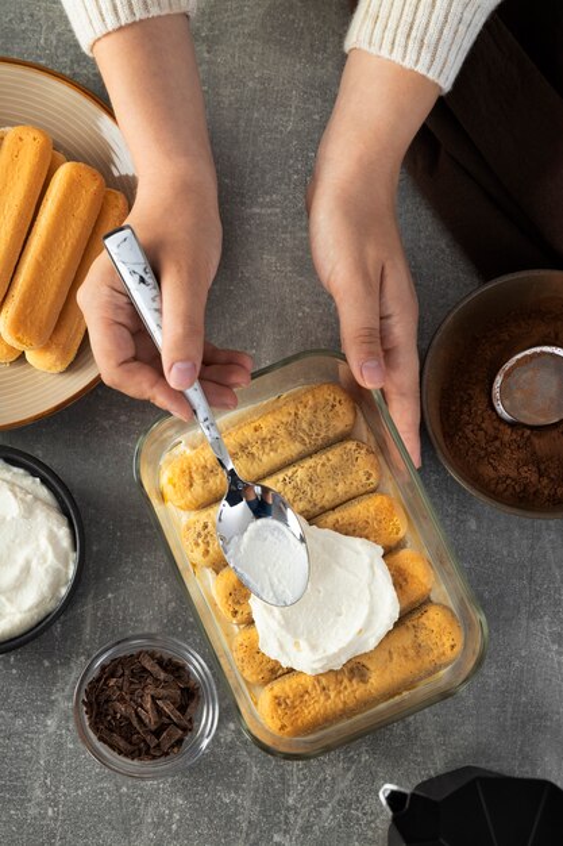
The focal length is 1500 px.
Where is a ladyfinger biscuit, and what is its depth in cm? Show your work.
Pixel: (363, 676)
Edges: (263, 722), (461, 627)
Size in pixels = sqrt((461 - 263)^2 + (722 - 627)^2) = 220 px
True size: about 10.7 cm
Depth = focal length * true size / size in pixels = 1500 * 10.7 / 220 = 73.0 cm
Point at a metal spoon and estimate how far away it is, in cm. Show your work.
Pixel: (239, 491)
Edges: (115, 231), (290, 604)
Size in pixels = sqrt((290 - 115)^2 + (604 - 231)^2) = 412 px
True size: about 19.7 cm
Depth = focal length * true size / size in pixels = 1500 * 19.7 / 412 = 71.7 cm
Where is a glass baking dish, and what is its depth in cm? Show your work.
Pixel: (415, 537)
Edges: (240, 391), (398, 715)
Size in pixels = sqrt((398 - 240)^2 + (715 - 391)^2) = 360 px
True size: about 18.0 cm
Depth = focal length * true size / size in pixels = 1500 * 18.0 / 360 = 75.0 cm
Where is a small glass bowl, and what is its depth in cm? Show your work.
Pixel: (199, 718)
Edges: (150, 777), (154, 634)
Size in pixels = sqrt((154 - 150)^2 + (777 - 634)^2) = 143 px
True size: about 7.4 cm
Depth = focal length * true size / size in pixels = 1500 * 7.4 / 143 = 77.6 cm
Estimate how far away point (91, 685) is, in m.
0.766
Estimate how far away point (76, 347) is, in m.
0.763
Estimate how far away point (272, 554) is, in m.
0.722
